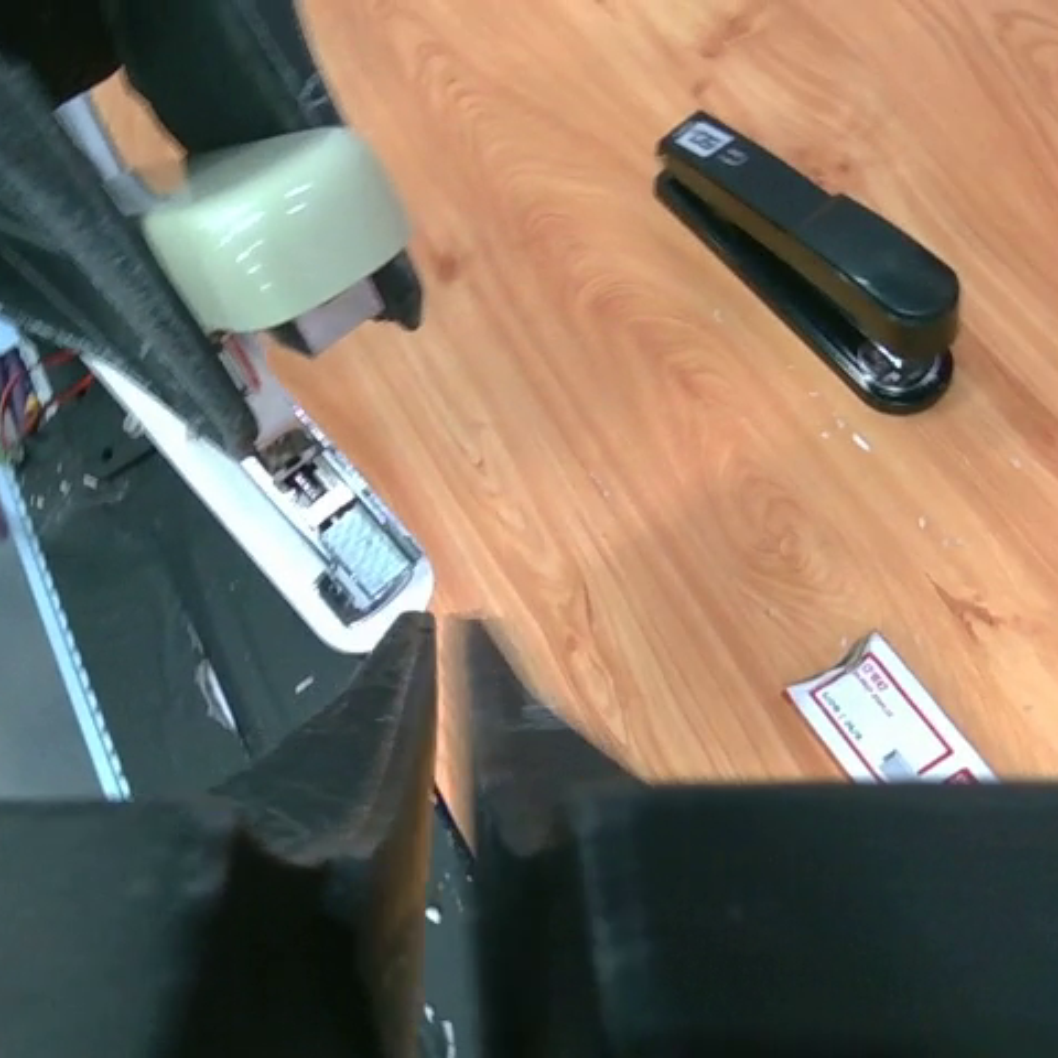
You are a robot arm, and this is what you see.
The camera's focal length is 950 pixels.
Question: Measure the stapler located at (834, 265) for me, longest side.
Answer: 147mm

